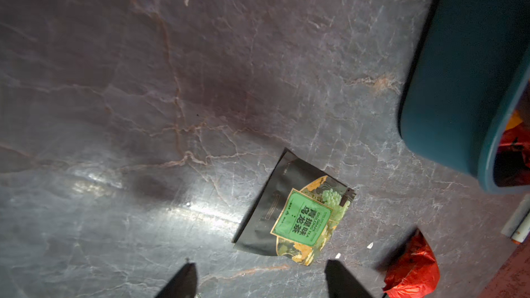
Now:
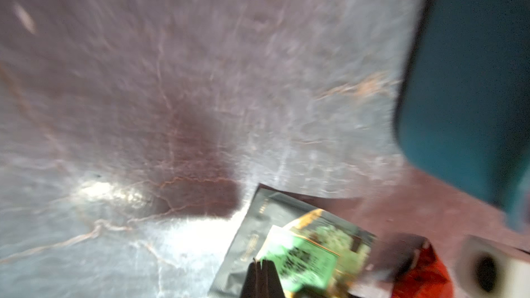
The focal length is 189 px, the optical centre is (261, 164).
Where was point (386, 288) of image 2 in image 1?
[383, 270]
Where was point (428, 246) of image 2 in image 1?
[419, 234]
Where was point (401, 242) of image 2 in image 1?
[397, 226]
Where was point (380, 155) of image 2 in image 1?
[386, 140]
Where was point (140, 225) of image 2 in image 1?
[213, 162]
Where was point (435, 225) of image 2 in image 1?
[424, 216]
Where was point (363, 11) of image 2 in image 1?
[384, 26]
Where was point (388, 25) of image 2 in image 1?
[399, 39]
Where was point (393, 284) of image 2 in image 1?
[389, 266]
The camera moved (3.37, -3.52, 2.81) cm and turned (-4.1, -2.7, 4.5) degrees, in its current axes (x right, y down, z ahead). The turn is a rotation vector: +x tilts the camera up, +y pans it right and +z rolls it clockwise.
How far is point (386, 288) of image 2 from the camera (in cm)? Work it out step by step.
Match in image 1: (383, 270)
Lens distortion: small, but non-square pixels can throw off triangulation
Depth by eye ≈ 22.9 cm
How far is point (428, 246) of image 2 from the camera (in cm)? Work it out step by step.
Match in image 1: (419, 234)
Lens distortion: small
Without the rotation = (419, 234) rotated by (4.1, 2.7, -4.5) degrees = (436, 209)
Shift in y = 209 - 246 = -37 px
Pixels from centre = 209 - 164 = 45 px
Depth = (focal length · move down - pixels from centre · move ahead) / shift = (189 · (-3.52) - 45 · 2.81) / (-37) = (-665.28 - 126.45) / (-37) = -791.73 / (-37) = 21.4 cm
